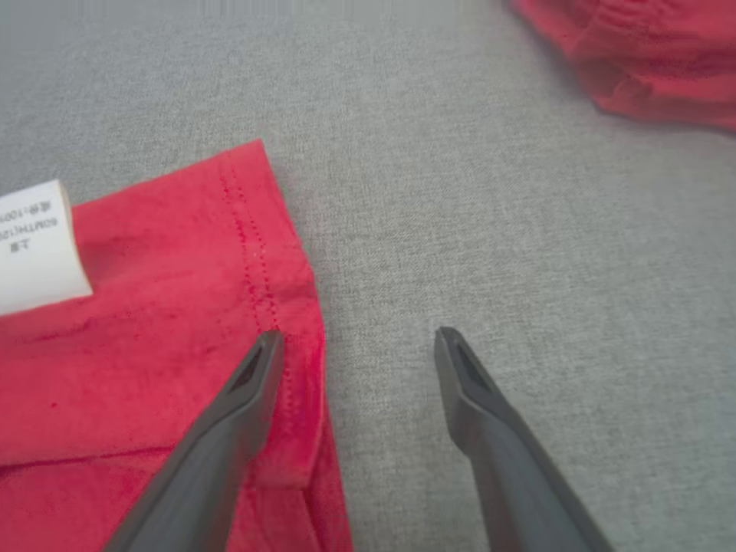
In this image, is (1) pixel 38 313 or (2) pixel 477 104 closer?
(1) pixel 38 313

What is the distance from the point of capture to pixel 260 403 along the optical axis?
80mm

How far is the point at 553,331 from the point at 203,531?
10.2cm

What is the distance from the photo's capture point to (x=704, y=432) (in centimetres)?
9.8

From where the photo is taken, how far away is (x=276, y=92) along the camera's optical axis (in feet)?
0.554

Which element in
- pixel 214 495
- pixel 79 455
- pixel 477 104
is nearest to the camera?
pixel 214 495

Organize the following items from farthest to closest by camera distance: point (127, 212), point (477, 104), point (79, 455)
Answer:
point (477, 104), point (127, 212), point (79, 455)

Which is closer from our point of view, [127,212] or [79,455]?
[79,455]

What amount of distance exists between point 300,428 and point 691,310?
12.0 cm

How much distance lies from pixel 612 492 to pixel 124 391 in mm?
134

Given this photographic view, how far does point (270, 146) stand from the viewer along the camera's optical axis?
152 millimetres

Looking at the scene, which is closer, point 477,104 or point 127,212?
point 127,212

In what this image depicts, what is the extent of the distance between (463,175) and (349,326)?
69 millimetres

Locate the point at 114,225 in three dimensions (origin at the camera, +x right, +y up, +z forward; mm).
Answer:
(-85, 17, 125)

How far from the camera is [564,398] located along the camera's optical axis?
0.104 m

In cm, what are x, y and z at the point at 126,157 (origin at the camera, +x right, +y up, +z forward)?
(-9.9, 4.9, 15.5)

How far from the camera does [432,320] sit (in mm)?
116

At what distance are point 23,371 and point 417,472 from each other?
0.117 metres

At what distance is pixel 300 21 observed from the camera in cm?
20.1

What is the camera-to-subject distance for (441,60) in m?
0.172

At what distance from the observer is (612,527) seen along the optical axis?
9.0cm

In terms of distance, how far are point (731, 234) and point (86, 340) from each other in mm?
205

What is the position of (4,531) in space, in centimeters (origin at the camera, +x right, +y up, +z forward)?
(-10.2, -7.1, 9.2)
